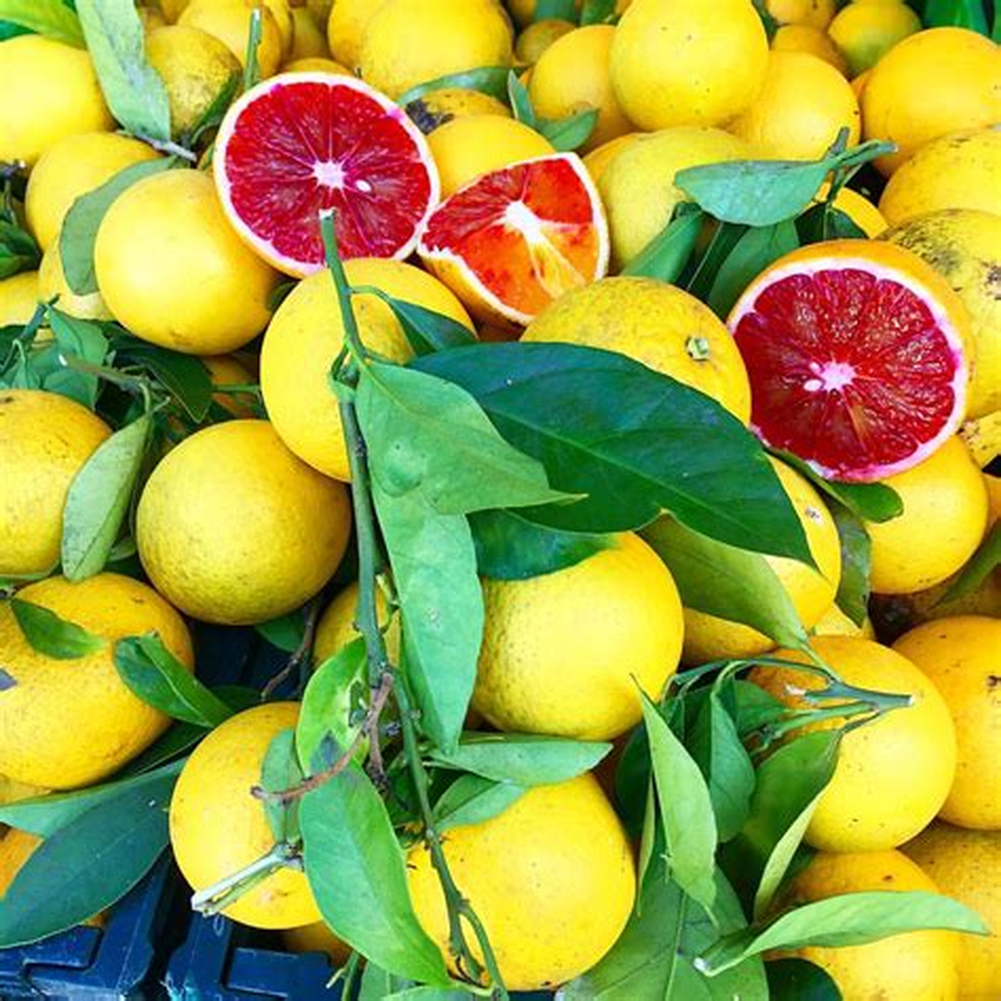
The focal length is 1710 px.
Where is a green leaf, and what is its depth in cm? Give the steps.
Location: (628, 444)
Endpoints: (429, 355), (801, 529)
Size in the image = sqrt((801 - 429)**2 + (529 - 355)**2) = 411 px
Physical size ~ 10.2 cm
Distance = focal length * physical size / size in the image = 1710 * 10.2 / 411 = 42.4 cm
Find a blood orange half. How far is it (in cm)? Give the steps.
Location: (854, 357)
Endpoints: (782, 258), (926, 455)
Size in the image = sqrt((926 - 782)**2 + (455 - 258)**2) = 244 px
Physical size ~ 7.6 cm
Distance = focal length * physical size / size in the image = 1710 * 7.6 / 244 = 53.3 cm
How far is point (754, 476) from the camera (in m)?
0.412
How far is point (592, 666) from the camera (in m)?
0.463
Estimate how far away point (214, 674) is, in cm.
60.1
